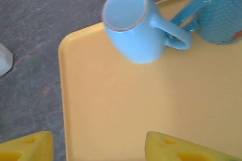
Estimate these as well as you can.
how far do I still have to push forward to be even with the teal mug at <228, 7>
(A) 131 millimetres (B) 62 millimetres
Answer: (A)
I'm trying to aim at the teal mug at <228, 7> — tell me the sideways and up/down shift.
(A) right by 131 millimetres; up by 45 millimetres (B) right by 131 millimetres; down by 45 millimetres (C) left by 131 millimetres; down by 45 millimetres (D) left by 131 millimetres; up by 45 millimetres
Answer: (A)
